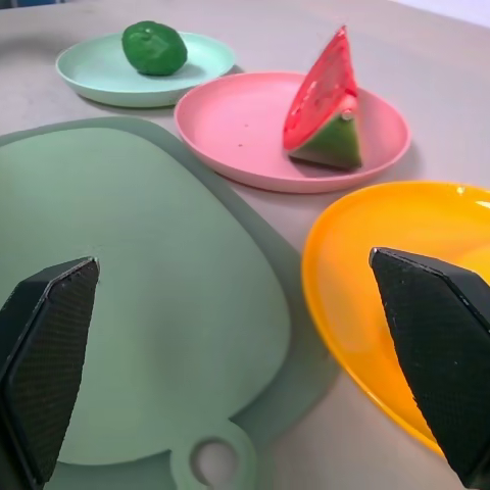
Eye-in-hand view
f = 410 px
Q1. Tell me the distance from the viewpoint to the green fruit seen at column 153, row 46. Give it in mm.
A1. 420 millimetres.

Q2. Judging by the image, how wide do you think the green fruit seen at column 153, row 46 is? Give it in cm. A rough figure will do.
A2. 7 centimetres.

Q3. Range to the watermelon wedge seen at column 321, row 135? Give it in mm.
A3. 264 millimetres.

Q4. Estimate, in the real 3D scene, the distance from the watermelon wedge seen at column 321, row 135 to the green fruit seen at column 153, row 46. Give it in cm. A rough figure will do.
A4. 24 centimetres.

